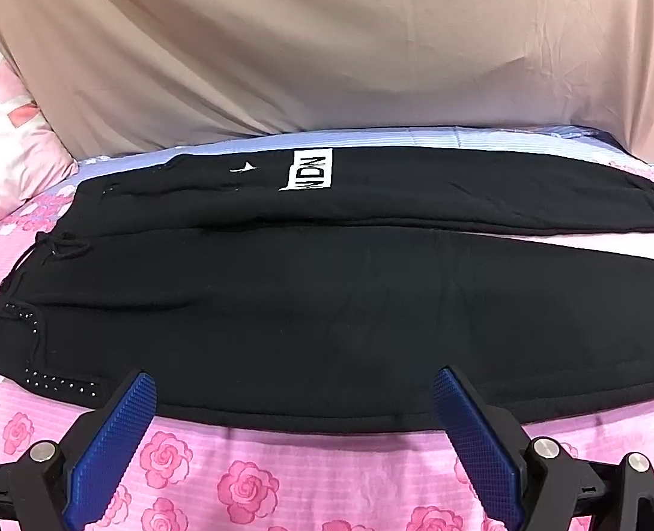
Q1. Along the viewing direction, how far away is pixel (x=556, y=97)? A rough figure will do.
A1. Approximately 454 millimetres.

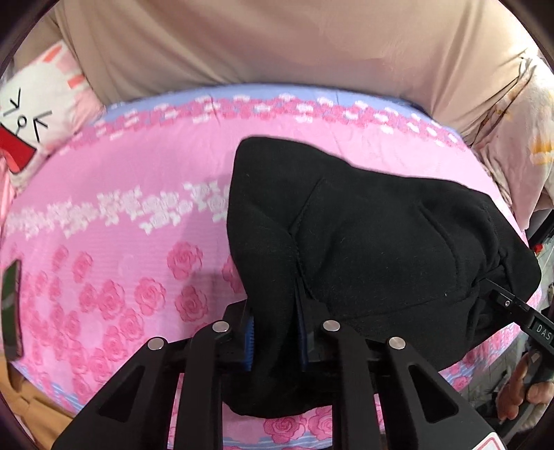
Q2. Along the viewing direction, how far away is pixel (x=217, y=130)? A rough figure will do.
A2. Approximately 317 millimetres.

